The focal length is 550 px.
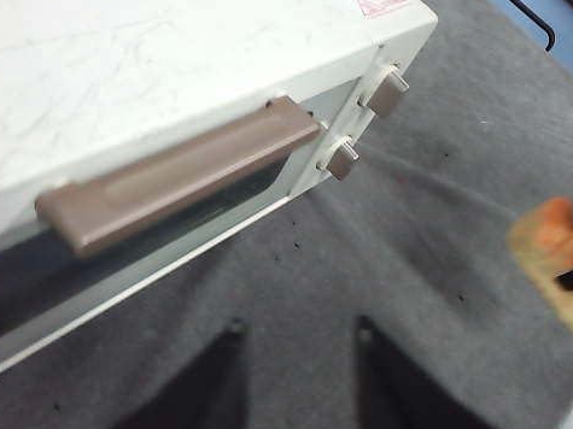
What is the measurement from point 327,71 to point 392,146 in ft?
1.024

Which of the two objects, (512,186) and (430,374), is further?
(512,186)

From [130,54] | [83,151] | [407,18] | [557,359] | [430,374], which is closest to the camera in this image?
[83,151]

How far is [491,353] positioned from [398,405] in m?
0.445

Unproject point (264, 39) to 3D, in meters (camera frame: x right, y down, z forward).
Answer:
(-0.011, -0.090, 0.278)

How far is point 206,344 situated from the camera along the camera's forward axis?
1.305ft

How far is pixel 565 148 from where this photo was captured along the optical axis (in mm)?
720

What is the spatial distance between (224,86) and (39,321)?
169 millimetres

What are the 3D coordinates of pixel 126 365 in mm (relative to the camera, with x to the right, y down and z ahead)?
(-107, 101, 371)

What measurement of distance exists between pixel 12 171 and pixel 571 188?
2.156ft

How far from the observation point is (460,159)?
627 mm

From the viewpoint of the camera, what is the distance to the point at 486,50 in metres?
0.800

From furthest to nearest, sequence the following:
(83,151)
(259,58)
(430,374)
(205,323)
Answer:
(430,374)
(205,323)
(259,58)
(83,151)

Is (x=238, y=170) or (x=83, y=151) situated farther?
(x=238, y=170)

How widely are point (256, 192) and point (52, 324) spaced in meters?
0.157

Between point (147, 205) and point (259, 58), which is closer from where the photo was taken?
point (147, 205)

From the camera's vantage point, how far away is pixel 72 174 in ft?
0.679

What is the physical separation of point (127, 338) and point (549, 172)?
54.4 cm

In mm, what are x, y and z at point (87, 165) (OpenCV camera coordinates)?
(-75, -18, 209)

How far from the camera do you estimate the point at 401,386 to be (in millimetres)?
87

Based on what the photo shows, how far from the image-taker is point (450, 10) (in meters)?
0.837

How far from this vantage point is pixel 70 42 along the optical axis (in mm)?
229

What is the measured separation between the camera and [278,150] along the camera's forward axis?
10.16 inches
